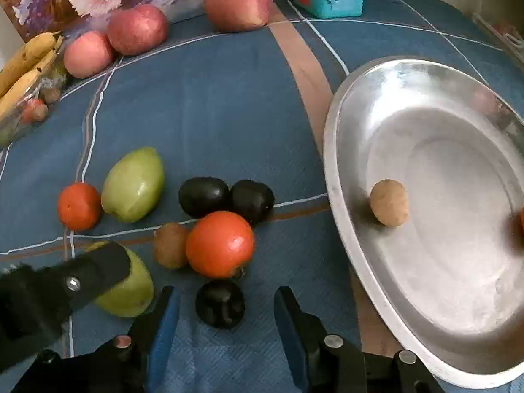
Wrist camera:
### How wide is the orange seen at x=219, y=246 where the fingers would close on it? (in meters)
About 0.036 m, judging by the image.

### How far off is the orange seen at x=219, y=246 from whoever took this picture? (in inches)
Depth: 4.9 in.

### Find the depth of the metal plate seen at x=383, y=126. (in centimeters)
Looks like 15.0 cm.

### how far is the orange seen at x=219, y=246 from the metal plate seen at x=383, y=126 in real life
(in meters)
~0.144 m

